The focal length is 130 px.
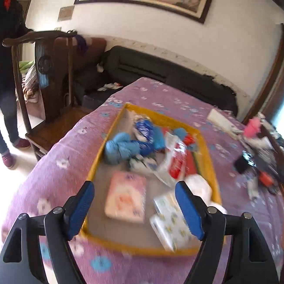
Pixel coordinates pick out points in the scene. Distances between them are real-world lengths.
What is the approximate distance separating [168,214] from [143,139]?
0.170 metres

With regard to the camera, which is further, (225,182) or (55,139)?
(55,139)

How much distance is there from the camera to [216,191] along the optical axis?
223 millimetres

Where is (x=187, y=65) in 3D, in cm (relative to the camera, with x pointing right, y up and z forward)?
(60.6, 100.0, 149.8)

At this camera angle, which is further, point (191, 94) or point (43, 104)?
point (191, 94)

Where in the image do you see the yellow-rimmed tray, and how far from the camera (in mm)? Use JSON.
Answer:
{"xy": [207, 157], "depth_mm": 295}

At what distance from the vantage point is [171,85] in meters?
1.465

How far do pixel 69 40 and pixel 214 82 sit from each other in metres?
1.660

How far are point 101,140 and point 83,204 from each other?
0.654ft

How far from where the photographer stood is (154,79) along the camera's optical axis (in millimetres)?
1464

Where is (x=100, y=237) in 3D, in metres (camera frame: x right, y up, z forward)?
(-0.055, -0.128, 0.140)

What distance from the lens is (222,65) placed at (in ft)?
4.418

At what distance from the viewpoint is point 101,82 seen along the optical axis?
132.3cm

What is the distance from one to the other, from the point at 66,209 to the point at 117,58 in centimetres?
172.6

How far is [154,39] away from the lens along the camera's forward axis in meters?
1.365

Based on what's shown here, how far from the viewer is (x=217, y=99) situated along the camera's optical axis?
1.460 meters

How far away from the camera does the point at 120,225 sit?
0.163 meters

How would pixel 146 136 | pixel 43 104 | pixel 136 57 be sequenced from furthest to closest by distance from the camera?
pixel 136 57, pixel 43 104, pixel 146 136
